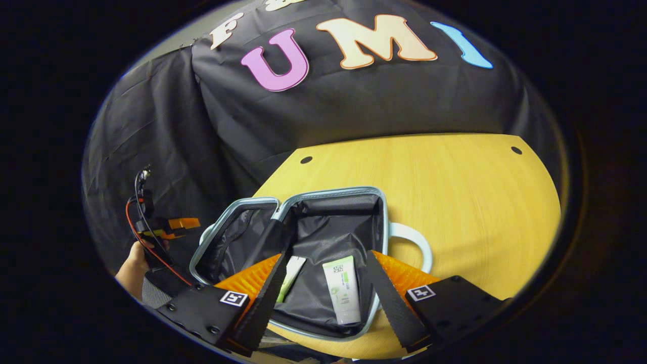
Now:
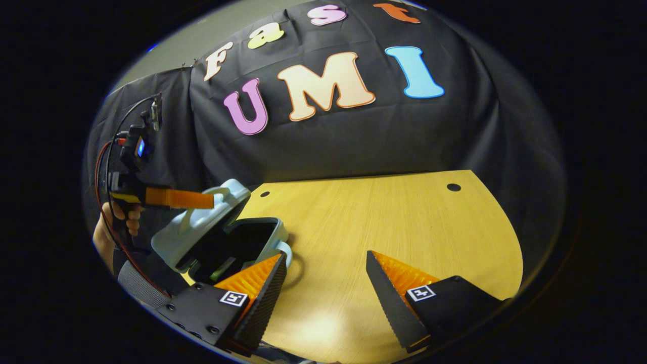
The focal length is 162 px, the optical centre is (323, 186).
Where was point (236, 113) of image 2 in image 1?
[260, 69]
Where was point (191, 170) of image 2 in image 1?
[204, 146]
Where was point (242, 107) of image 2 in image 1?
[269, 62]
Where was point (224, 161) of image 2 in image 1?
[244, 129]
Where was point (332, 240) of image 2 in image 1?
[439, 209]
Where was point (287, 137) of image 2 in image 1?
[335, 89]
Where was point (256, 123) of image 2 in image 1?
[290, 75]
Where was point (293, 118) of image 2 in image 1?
[346, 66]
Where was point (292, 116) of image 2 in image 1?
[344, 64]
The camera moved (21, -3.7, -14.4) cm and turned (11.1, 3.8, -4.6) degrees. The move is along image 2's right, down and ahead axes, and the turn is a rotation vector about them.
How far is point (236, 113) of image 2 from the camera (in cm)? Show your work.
Same point in image 1: (260, 69)
Lens distortion: too large to triangulate
Estimated depth ≈ 68.4 cm
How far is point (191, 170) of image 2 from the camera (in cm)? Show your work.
Same point in image 1: (204, 146)
Lens distortion: too large to triangulate
Estimated depth ≈ 79.5 cm
